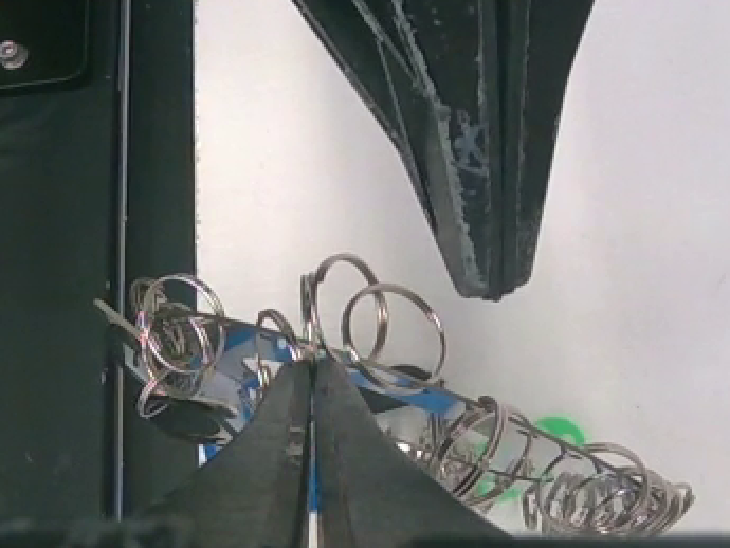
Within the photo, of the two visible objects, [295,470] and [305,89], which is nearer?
[295,470]

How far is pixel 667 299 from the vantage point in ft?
1.08

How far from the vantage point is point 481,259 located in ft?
0.44

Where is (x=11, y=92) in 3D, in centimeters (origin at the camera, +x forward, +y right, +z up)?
(38.0, -16.6, 8.6)

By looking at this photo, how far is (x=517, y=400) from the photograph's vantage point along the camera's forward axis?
0.32 metres

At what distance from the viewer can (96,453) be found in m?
0.32

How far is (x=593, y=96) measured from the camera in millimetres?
363

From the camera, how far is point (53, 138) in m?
0.37

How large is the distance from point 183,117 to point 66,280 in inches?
3.62

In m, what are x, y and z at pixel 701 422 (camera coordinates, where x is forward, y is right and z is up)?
(0.312, 0.125, -0.055)

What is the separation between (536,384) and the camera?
321mm

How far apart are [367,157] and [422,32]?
254mm

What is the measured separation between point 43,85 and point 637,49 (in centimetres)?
26.9

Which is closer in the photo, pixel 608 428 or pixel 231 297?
pixel 608 428

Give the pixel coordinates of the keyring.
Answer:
[601,496]

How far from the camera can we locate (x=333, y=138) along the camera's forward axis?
14.38 inches

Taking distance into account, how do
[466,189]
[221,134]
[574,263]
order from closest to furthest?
[466,189], [574,263], [221,134]

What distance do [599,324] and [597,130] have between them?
8.6 cm
